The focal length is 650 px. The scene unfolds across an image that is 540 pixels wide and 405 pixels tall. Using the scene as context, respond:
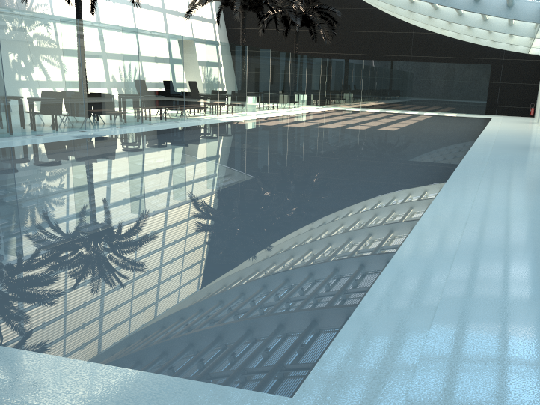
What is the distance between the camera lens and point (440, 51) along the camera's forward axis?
38697 mm

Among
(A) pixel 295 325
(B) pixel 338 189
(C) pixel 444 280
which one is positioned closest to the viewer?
(A) pixel 295 325

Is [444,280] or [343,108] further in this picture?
[343,108]

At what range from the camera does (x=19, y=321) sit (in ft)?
13.7

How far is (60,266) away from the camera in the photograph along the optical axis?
546 cm

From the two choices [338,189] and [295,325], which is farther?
[338,189]

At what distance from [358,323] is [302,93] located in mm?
32058

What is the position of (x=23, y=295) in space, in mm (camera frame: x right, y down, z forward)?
(-1756, 662, 4698)

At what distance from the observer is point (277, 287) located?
505 centimetres

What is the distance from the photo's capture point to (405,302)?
15.5 ft

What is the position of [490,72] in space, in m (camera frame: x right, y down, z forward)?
(12.01, -6.95, 36.72)

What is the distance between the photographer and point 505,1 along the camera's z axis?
1997 cm

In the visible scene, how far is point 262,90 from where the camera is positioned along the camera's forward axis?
2999cm

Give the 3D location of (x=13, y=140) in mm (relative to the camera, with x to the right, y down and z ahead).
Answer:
(-5503, -1281, 14802)

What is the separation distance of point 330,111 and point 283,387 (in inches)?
1268

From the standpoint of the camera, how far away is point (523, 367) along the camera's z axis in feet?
11.6

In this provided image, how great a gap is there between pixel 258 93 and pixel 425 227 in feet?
75.1

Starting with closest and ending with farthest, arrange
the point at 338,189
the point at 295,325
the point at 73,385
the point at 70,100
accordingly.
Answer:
the point at 73,385 → the point at 295,325 → the point at 338,189 → the point at 70,100

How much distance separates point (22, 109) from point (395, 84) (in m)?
26.6

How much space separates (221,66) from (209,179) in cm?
1593

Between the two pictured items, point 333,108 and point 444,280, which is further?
point 333,108

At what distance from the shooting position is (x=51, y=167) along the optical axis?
36.6 ft

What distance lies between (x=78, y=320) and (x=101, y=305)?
297mm
